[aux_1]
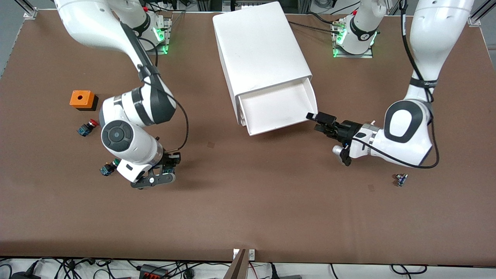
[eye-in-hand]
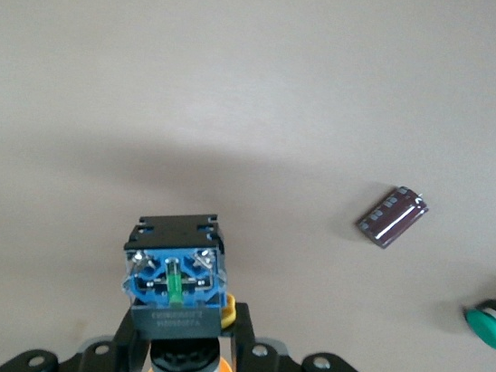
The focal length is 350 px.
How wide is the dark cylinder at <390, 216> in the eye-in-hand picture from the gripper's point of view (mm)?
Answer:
32
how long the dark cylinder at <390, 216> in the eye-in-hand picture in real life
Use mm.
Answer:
55
